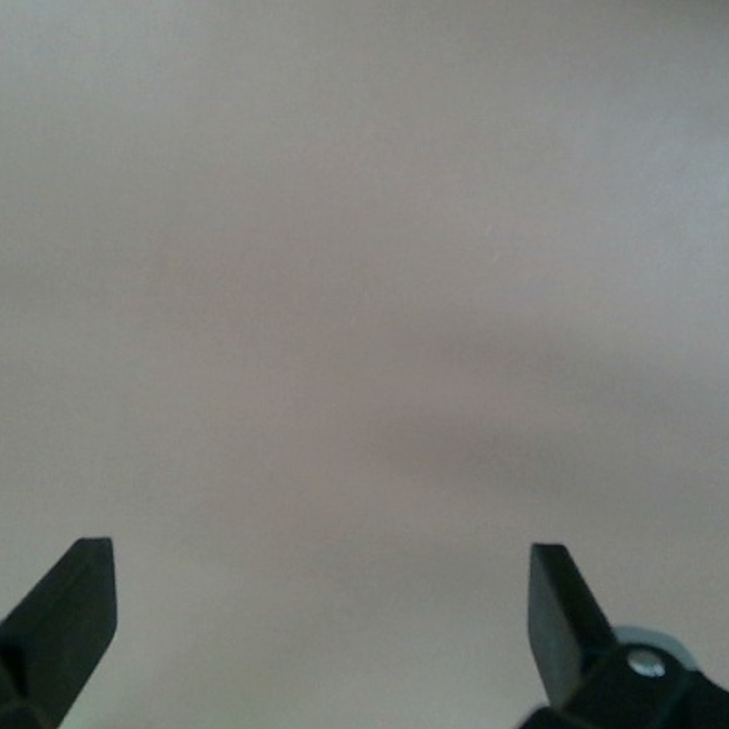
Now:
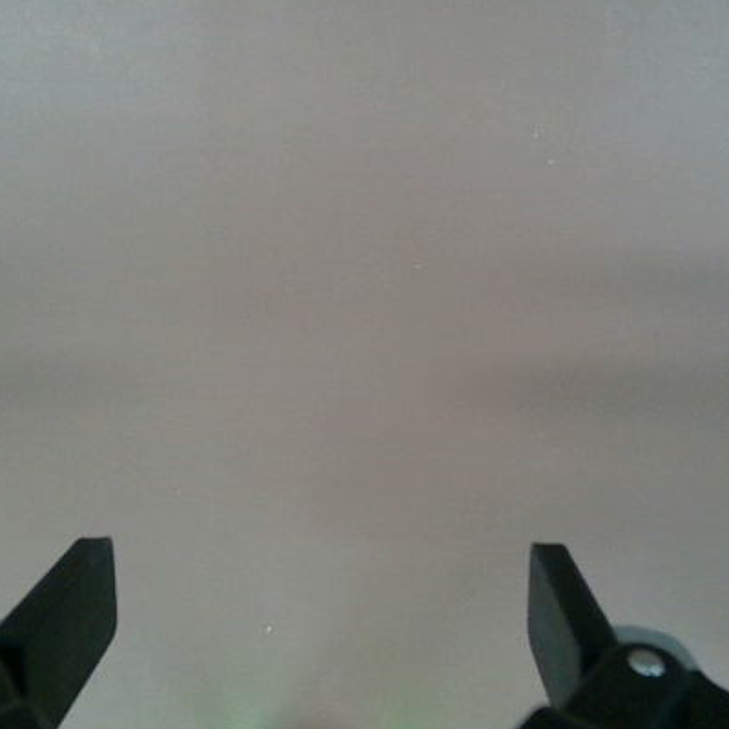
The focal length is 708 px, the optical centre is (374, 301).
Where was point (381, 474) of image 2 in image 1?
[267, 507]
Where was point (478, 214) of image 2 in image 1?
[419, 286]
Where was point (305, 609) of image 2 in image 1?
[157, 623]
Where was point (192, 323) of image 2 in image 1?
[119, 321]
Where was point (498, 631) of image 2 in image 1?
[339, 678]
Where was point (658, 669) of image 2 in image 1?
on the gripper
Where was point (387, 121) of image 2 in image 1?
[358, 180]
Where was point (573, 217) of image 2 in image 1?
[503, 311]
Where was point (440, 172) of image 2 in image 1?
[394, 239]
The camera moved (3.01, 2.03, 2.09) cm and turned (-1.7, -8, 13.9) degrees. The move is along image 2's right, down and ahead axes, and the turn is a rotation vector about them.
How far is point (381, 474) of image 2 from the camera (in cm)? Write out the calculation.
Same point in image 1: (267, 507)
Lens distortion: small
Without the rotation = (267, 507) rotated by (1.7, 8, -13.9) degrees = (415, 491)
Shift in x = 415 - 381 = 34 px
Pixels from centre = 415 - 374 = 41 px
Depth = (focal length * move right - pixels from centre * move ahead) / shift = (708 * 3.01 - 41 * 2.09) / 34 = (2131.08 - 85.69) / 34 = 2045.39 / 34 = 60.2 cm
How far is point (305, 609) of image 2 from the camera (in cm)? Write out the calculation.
Same point in image 1: (157, 623)
Lens distortion: small
Without the rotation = (157, 623) rotated by (1.7, 8, -13.9) degrees = (340, 620)
Shift in x = 340 - 305 = 35 px
Pixels from centre = 340 - 374 = -34 px
Depth = (focal length * move right - pixels from centre * move ahead) / shift = (708 * 3.01 - (-34) * 2.09) / 35 = (2131.08 - (-71.06)) / 35 = 2202.14 / 35 = 62.9 cm
